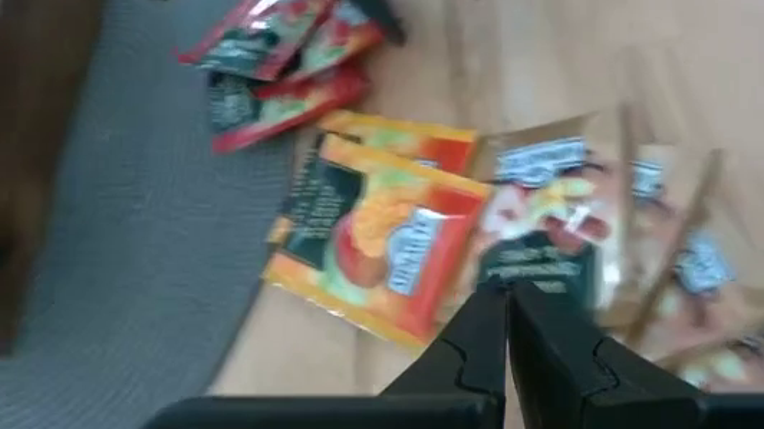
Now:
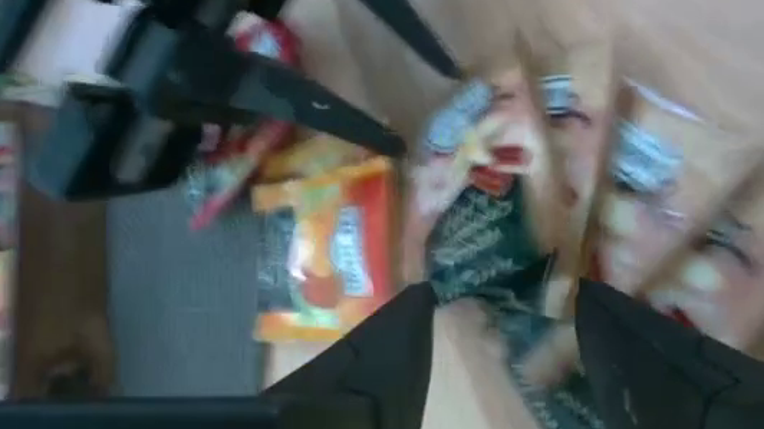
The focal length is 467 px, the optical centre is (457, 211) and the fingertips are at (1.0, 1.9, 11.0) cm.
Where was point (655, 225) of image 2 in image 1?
[696, 319]
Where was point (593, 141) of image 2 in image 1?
[667, 235]
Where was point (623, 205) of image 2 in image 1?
[673, 299]
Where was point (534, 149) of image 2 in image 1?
[614, 228]
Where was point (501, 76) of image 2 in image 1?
[598, 145]
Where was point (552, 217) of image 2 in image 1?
[616, 291]
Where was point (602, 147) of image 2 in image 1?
[673, 242]
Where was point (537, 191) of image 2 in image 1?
[608, 265]
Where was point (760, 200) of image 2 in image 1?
out of view
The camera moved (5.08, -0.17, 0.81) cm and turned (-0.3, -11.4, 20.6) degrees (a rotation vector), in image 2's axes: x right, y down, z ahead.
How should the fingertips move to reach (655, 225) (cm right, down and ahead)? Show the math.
Same point in image 1: (696, 319)
Lens distortion: small
Without the rotation = (696, 319) rotated by (0.3, 11.4, -20.6) degrees = (854, 210)
Parallax in x = 854 − 655 = 199 px
Pixels from centre = 854 − 457 = 397 px
Depth = (focal length × move right − pixels from centre × move ahead) / parallax = (467 × 5.08 − 397 × 0.81) / 199 = (2372.36 − 321.57) / 199 = 2050.79 / 199 = 10.3 cm
Right of the camera = (x − centre x) × depth / focal length = (655 − 457) × 10.3 / 467 = 4.4 cm
Down from the camera = (y − centre y) × depth / focal length = (225 − 211) × 10.3 / 467 = 0.3 cm
Offset = (right, down, depth) − fingertips = (4.4, 0.3, 10.3) − (1.0, 1.9, 11.0) = (3.4, -1.6, -0.7) cm
Between the fingers? maybe
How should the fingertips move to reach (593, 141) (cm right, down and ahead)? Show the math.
Same point in image 1: (667, 235)
Lens distortion: small
Without the rotation = (667, 235) rotated by (0.3, 11.4, -20.6) degrees = (783, 133)
Parallax in x = 783 − 593 = 190 px
Pixels from centre = 783 − 457 = 326 px
Depth = (focal length × move right − pixels from centre × move ahead) / parallax = (467 × 5.08 − 326 × 0.81) / 190 = (2372.36 − 264.06) / 190 = 2108.3 / 190 = 11.1 cm
Right of the camera = (x − centre x) × depth / focal length = (593 − 457) × 11.1 / 467 = 3.2 cm
Down from the camera = (y − centre y) × depth / focal length = (141 − 211) × 11.1 / 467 = -1.7 cm
Offset = (right, down, depth) − fingertips = (3.2, -1.7, 11.1) − (1.0, 1.9, 11.0) = (2.2, -3.6, 0.1) cm
Between the fingers? no
